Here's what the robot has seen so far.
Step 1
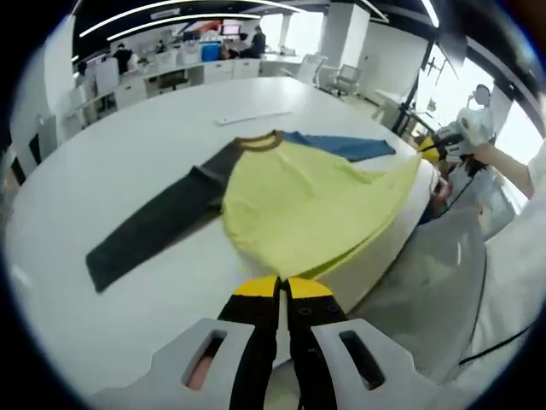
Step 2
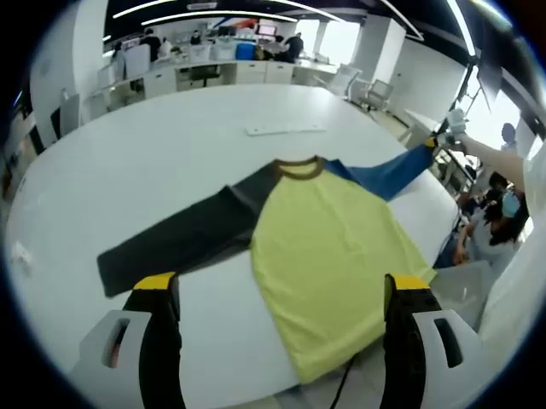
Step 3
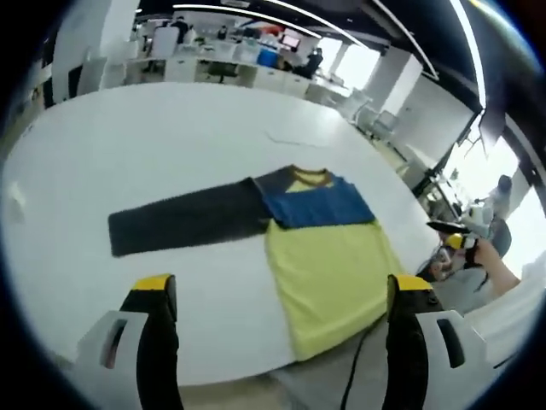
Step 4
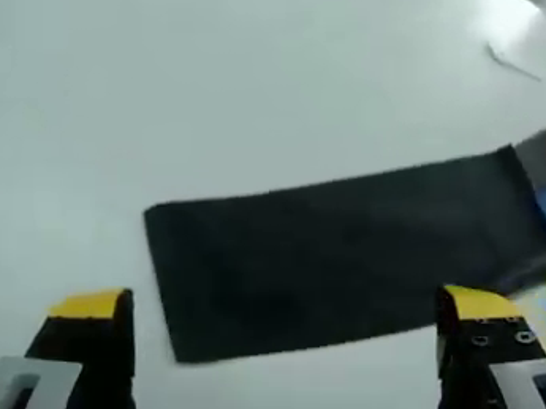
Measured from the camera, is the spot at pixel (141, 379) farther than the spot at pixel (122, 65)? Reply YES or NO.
NO
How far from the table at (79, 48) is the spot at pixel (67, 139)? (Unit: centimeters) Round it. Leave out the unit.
10
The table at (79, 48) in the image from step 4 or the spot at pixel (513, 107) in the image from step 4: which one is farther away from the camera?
spot at pixel (513, 107) in the image from step 4
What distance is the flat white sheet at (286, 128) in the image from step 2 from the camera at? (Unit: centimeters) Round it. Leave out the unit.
58
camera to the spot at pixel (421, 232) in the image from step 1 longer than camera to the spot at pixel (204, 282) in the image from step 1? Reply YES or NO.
YES
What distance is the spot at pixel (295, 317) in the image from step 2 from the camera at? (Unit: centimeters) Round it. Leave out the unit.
22
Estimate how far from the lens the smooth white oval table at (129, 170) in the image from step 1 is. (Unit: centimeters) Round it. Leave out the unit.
33
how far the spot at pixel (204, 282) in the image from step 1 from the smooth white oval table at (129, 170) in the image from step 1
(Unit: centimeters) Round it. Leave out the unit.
35
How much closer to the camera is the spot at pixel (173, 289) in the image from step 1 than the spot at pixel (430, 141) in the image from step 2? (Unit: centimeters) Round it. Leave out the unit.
22
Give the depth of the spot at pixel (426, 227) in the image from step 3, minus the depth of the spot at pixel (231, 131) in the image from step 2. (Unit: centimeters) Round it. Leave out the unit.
9
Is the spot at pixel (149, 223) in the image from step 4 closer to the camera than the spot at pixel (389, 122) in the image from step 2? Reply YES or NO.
YES
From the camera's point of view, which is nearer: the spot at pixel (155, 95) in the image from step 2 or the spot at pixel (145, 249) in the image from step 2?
spot at pixel (145, 249) in the image from step 2
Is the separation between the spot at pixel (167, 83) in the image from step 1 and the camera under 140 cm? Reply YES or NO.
NO
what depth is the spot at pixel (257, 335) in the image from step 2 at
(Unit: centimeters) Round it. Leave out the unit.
20
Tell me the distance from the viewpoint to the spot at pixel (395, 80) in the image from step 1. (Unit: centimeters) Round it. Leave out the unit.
324
